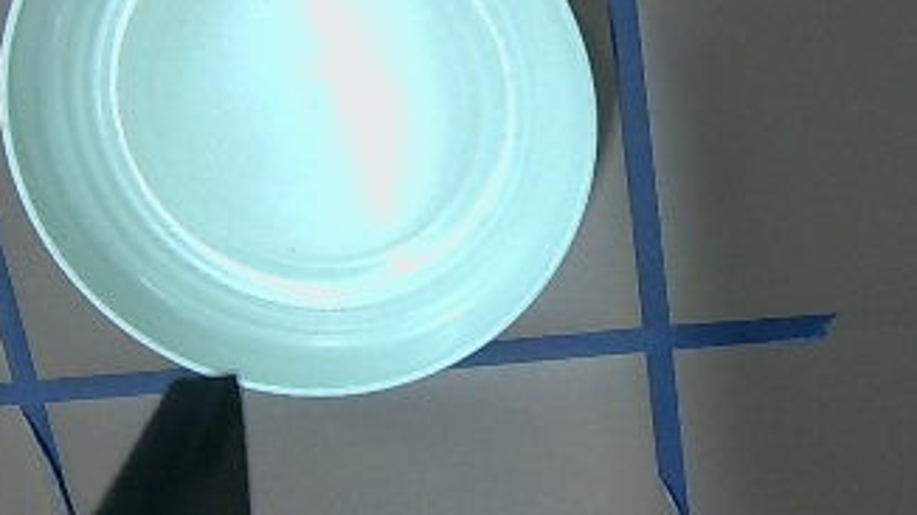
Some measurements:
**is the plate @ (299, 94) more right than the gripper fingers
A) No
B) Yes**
A) No

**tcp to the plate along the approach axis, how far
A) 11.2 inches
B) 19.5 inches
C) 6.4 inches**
A) 11.2 inches

